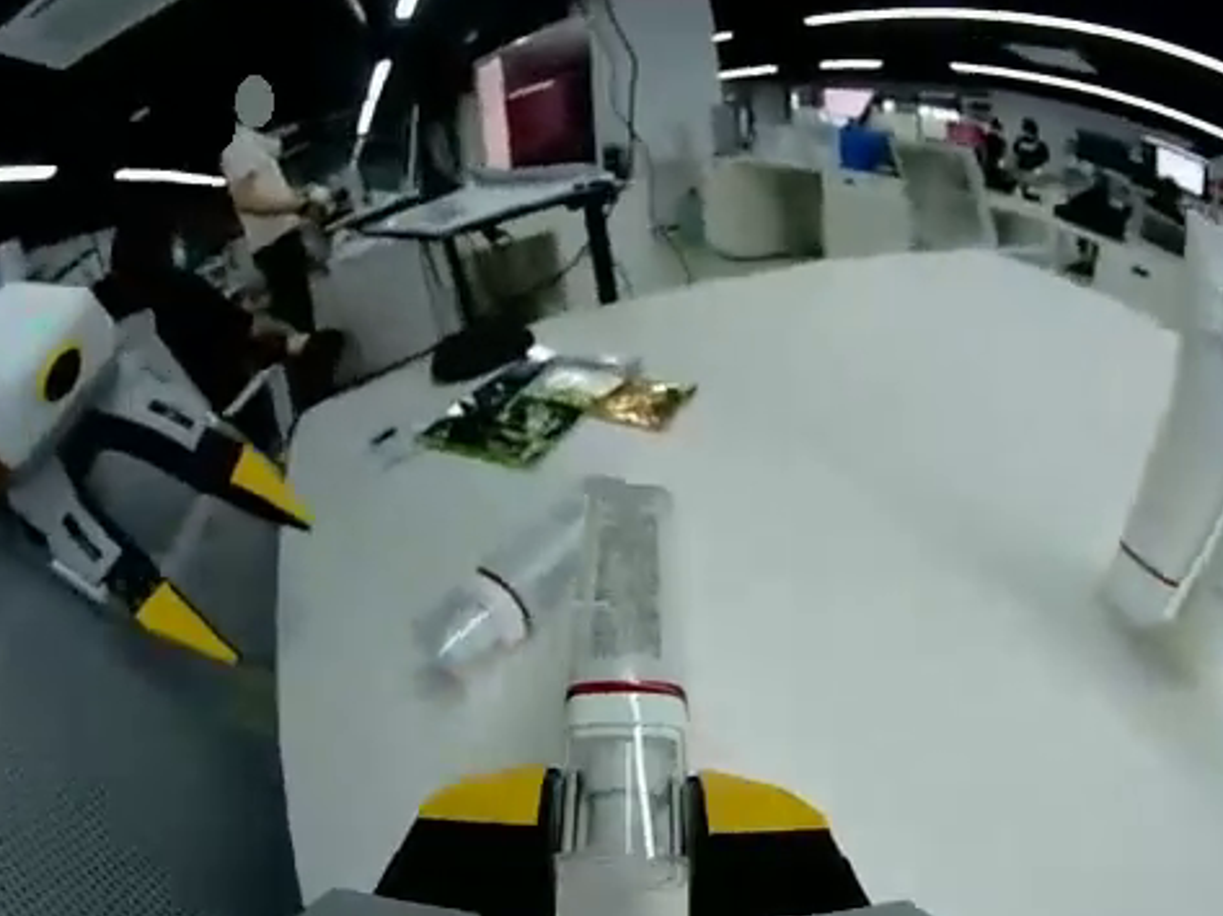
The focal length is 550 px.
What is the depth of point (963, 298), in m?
0.53
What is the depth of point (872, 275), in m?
0.60
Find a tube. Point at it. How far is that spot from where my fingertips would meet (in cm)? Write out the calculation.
Where the fingertips would meet: at (663, 745), depth ≈ 12.8 cm
Tube: at (627, 699), depth ≈ 11.7 cm
Ahead = object depth - fingertip depth = 11.7 - 12.8 = -1.1 cm
Right of the fingertips ≈ -0.9 cm
Down from the fingertips ≈ -1.6 cm
Distance = √(ahead² + right² + down²) = √((-1.1)² + (-0.9)² + (-1.6)²) = 2.1 cm
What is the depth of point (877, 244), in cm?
215.6
